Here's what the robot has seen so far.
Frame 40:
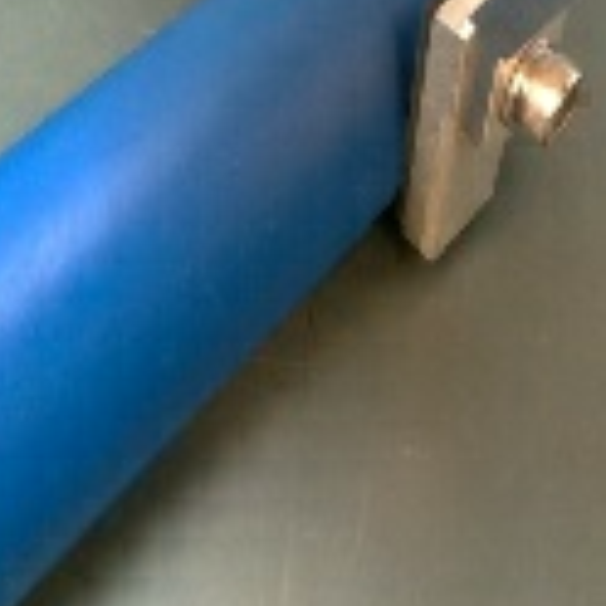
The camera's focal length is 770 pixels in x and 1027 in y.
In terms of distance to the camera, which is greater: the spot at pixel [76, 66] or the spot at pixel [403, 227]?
The spot at pixel [76, 66].

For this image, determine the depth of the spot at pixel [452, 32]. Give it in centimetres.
11.7 cm.

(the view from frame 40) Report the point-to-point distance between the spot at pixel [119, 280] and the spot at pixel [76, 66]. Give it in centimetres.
7.5 cm.

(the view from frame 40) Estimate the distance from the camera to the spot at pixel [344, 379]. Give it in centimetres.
13.1 cm.

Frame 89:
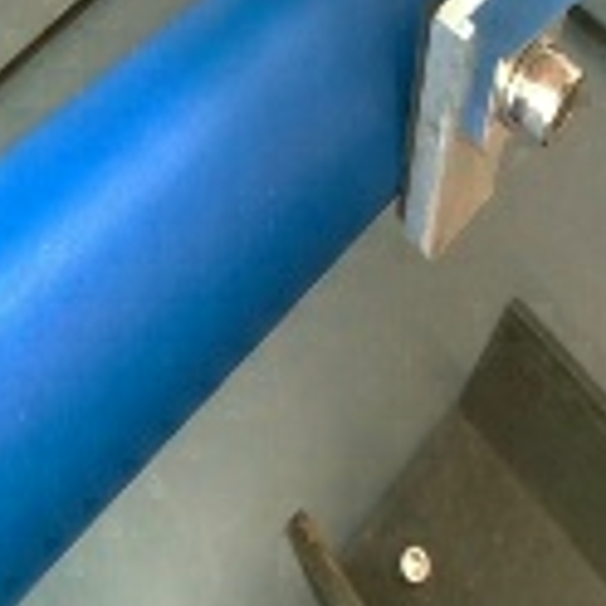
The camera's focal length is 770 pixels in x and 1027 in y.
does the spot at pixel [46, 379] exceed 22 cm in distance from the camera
No.

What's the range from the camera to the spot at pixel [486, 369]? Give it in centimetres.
28.7 cm.

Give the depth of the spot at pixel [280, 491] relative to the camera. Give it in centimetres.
30.2 cm.

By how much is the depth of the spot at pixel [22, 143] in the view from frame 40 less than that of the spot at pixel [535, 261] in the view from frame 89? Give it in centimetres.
20.1 cm.

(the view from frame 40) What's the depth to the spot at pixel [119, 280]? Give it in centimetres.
11.1 cm.

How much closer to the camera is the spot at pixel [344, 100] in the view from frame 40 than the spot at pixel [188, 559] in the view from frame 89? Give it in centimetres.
16.7 cm.

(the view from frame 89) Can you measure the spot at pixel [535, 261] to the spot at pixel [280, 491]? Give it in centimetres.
12.8 cm.

